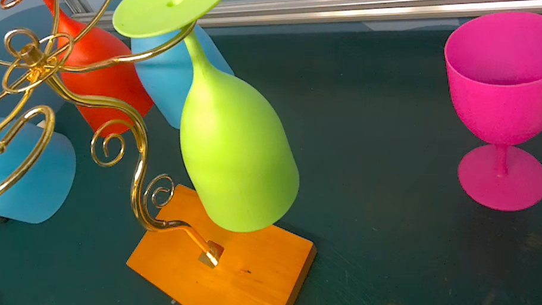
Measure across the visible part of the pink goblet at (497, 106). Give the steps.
Physical size ≈ 18.1 cm
Edge pixels: (479, 202), (516, 12)
Size in pixels = √((516 − 479)² + (202 − 12)²) = 194 px
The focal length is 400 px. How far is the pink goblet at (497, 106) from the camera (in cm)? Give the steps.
Distance = focal length × physical size / size in pixels = 400 × 18.1 / 194 = 37.3 cm
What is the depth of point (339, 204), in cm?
47.0
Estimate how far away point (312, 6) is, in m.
0.622
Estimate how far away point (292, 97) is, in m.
0.613
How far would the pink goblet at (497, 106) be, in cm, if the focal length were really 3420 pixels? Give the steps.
Distance = focal length × physical size / size in pixels = 3420 × 18.1 / 194 = 319.1 cm
